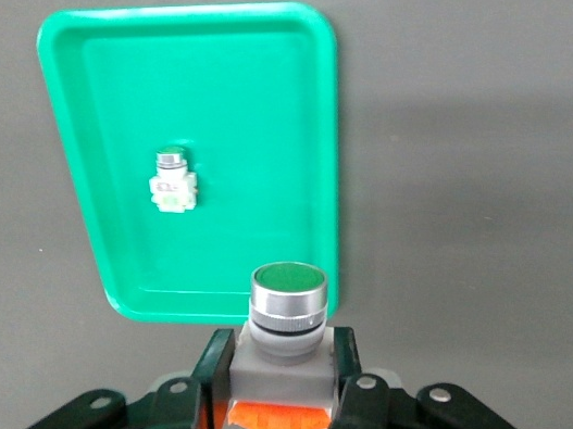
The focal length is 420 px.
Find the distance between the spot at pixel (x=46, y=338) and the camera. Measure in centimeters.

About 57.4 centimeters.

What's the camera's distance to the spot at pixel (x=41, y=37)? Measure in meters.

About 0.376 meters.

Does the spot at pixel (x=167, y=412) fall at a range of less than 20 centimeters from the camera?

Yep.

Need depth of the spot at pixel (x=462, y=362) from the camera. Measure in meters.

About 0.508 meters.

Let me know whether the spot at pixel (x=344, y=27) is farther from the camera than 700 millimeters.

Nope.

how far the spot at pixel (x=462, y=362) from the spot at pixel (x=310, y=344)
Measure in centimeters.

About 44.5 centimeters.

